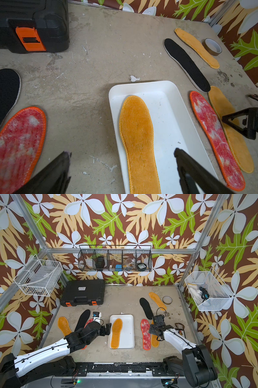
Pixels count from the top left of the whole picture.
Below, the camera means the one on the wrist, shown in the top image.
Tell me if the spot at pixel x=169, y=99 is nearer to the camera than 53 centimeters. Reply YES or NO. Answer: YES
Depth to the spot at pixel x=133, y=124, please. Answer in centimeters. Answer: Its depth is about 24.8 centimeters.
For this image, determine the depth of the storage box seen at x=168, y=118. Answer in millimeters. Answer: The camera is 296 millimeters from the storage box seen at x=168, y=118.
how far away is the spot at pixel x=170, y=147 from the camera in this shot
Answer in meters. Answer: 0.263 meters, roughly.
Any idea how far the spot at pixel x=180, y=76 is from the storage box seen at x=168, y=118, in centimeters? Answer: Looks like 16.0 centimeters.
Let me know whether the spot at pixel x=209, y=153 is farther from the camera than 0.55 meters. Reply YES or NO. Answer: NO
